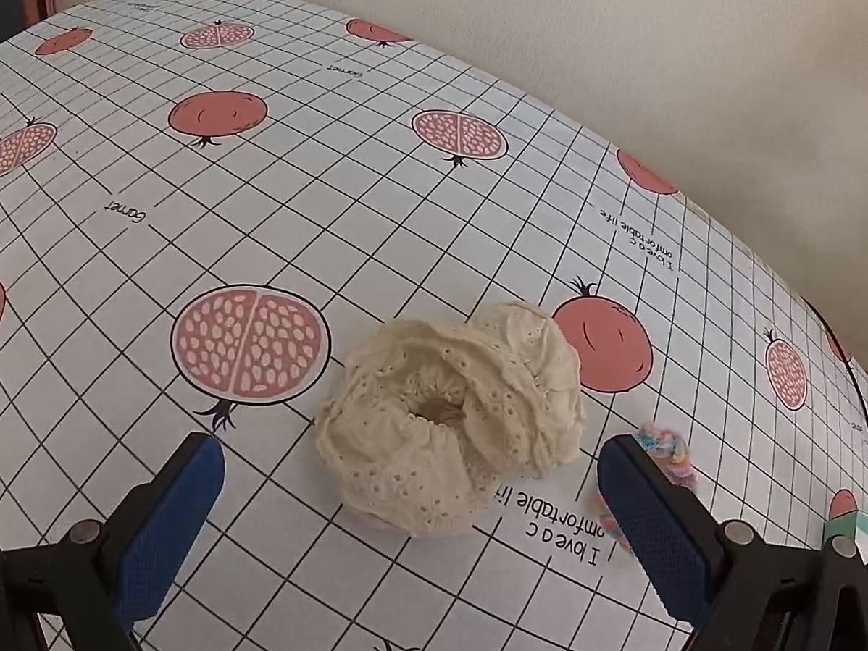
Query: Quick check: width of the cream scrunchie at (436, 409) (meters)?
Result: around 0.076m
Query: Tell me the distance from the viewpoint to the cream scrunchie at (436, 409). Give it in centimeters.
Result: around 16.3cm
